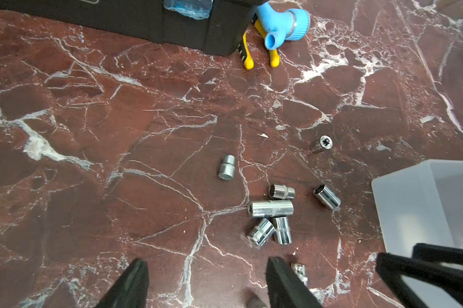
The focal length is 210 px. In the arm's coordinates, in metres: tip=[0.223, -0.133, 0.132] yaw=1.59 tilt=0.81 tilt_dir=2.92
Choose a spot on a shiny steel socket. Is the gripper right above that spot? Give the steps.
Shiny steel socket: pixel (324, 193)
Spot straight below the gripper: (177, 241)
Gap right in the image ~ 0.166 m
Gap up in the image ~ 0.047 m
Image right, in the arm's axes = (cos(yaw), sin(yaw)) = (cos(1.59), sin(1.59)) = (-0.019, 1.000)
Image up, in the arm's axes = (-sin(yaw), cos(yaw)) = (-1.000, -0.019)
Move = gap right * image right + gap up * image up = 0.166 * (-0.019, 1.000) + 0.047 * (-1.000, -0.019) = (-0.050, 0.165) m
Goal = tip + move = (0.223, -0.133) + (-0.050, 0.165) = (0.173, 0.032) m
Length of the move = sqrt((-0.050)**2 + 0.165**2) = 0.172 m
Lined up (within 0.02 m)? 0.172 >= 0.02, so no
